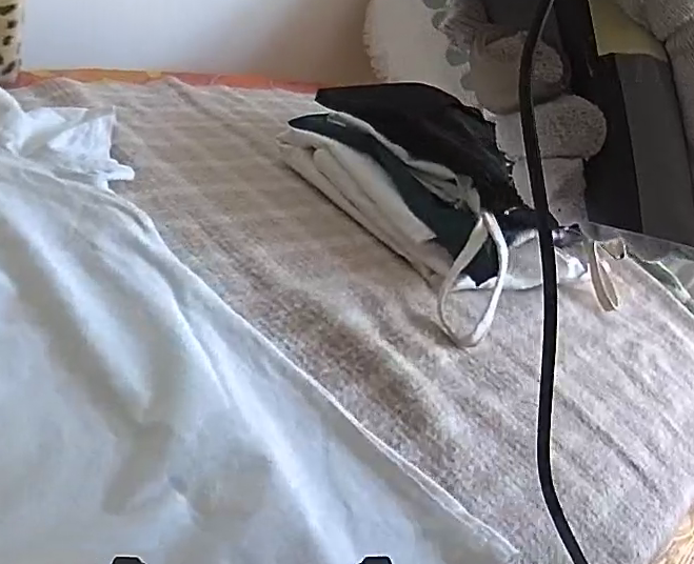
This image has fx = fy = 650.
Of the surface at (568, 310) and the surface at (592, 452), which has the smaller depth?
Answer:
the surface at (592, 452)
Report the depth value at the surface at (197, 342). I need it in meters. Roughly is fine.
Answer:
~0.28 m
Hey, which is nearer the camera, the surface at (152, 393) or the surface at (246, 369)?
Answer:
the surface at (152, 393)
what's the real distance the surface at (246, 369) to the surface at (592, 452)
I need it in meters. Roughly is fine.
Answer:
~0.20 m
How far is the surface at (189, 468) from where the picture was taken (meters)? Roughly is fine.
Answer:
~0.22 m
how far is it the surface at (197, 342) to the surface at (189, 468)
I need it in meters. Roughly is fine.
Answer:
~0.07 m
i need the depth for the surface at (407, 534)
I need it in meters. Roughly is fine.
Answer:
~0.23 m
